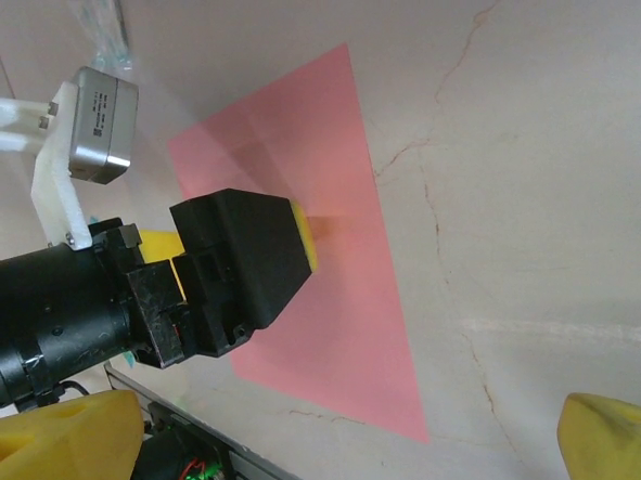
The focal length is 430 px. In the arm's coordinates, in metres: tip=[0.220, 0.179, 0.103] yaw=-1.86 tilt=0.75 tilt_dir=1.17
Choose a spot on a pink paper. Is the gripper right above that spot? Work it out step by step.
Pink paper: at (290, 141)
Going straight down, the gripper lands at: (522, 281)
Gap right in the picture ≈ -0.128 m
Gap up in the picture ≈ 0.039 m
Picture right, in the arm's axes = (cos(yaw), sin(yaw)) = (cos(-1.86), sin(-1.86)) = (-0.285, -0.958)
Picture up, in the arm's axes = (-sin(yaw), cos(yaw)) = (0.958, -0.285)
Move = gap right · picture right + gap up · picture up = -0.128 · (-0.285, -0.958) + 0.039 · (0.958, -0.285) = (0.074, 0.112) m
New position = tip + move = (0.220, 0.179) + (0.074, 0.112) = (0.294, 0.291) m
Distance to move = √(0.074² + 0.112²) = 0.134 m
Lined up (within 0.02 m)? 0.134 ≥ 0.02, so no
